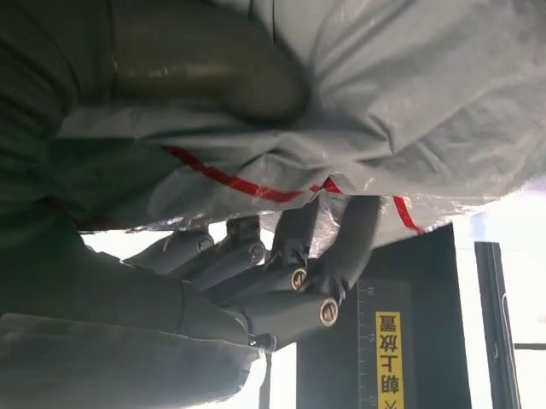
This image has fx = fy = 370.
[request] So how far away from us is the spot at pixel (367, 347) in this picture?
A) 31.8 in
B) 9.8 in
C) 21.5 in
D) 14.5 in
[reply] D
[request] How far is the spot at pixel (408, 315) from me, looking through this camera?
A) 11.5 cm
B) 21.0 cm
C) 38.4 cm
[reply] C
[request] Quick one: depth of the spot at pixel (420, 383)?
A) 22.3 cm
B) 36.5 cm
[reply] B
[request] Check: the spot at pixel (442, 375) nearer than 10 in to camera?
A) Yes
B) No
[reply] B
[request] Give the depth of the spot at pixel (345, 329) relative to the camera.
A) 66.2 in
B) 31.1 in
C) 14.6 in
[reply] C
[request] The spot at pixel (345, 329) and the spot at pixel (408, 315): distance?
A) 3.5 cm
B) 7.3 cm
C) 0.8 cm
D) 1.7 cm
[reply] B
